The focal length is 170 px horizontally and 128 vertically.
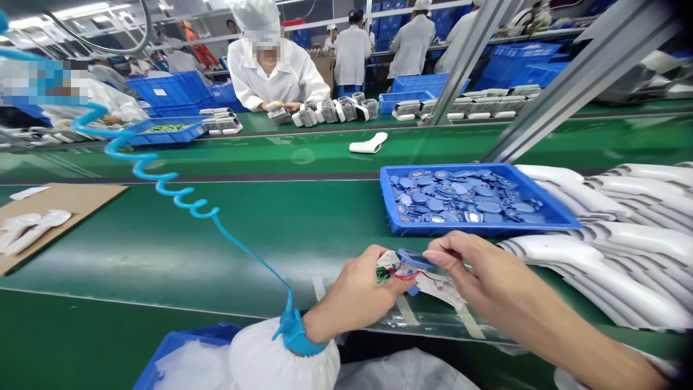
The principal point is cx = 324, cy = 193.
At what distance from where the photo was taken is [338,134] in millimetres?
788

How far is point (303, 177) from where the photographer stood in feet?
1.548

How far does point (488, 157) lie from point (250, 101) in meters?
1.114

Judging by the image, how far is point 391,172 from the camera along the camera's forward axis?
0.370 m

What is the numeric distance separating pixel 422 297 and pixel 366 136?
73.7cm

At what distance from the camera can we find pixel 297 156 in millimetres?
1260

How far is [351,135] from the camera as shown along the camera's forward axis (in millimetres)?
777

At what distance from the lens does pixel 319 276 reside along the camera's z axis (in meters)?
0.277

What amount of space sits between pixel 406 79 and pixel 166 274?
2.530 metres

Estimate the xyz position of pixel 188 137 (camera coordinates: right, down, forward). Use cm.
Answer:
(-56.2, -30.6, 70.0)

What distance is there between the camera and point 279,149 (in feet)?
4.140

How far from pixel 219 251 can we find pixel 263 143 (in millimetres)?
1147

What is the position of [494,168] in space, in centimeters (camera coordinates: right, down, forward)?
(34.3, -6.4, 33.7)

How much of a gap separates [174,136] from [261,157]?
0.587 m

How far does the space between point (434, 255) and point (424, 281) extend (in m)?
0.076

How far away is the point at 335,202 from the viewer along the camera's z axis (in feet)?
1.325

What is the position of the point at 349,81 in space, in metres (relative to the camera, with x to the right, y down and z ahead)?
(0.407, -2.288, 2.614)

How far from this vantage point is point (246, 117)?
3.594ft
